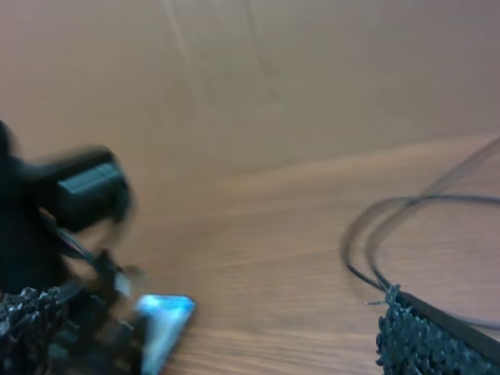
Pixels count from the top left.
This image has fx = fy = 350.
(1) What's the distance between the gripper's fingertips and the phone? Reply in plain English.
Solution: The fingertips are 0.317 metres from the phone.
